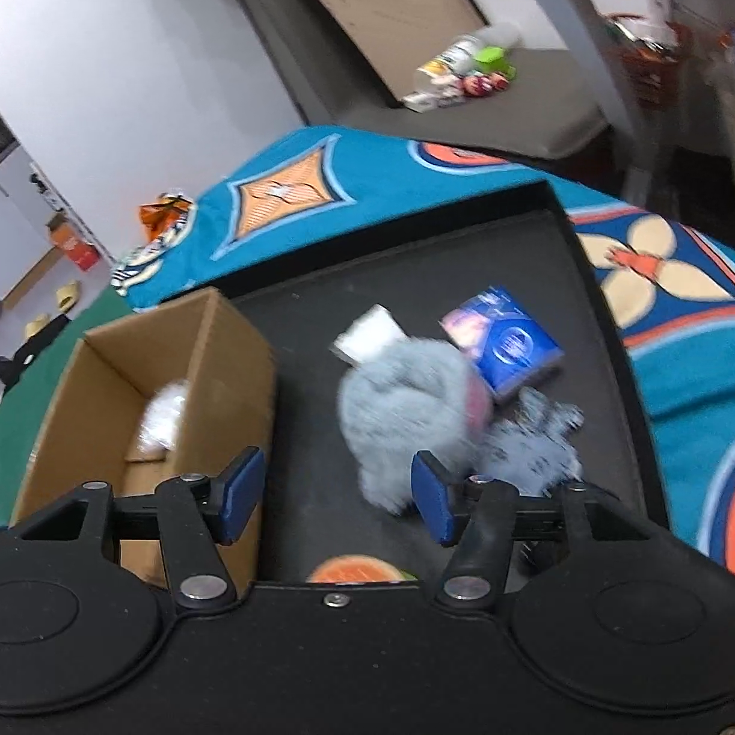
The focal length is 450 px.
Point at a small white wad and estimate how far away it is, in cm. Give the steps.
Location: (366, 335)
Edges: (339, 358), (393, 318)
Span in pixels = √((393 - 339)² + (358 - 318)²) = 67 px
Actual span ≈ 4.5 cm
Depth = focal length · actual span / span in pixels = 450 · 4.5 / 67 = 30.2 cm
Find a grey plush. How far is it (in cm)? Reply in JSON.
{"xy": [405, 405], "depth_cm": 21.8}
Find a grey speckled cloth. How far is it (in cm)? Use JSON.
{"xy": [534, 441], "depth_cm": 22.3}
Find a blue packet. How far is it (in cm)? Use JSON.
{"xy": [504, 344], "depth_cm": 25.9}
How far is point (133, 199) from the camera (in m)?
1.387
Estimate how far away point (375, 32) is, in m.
0.631
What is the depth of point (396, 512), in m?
0.227
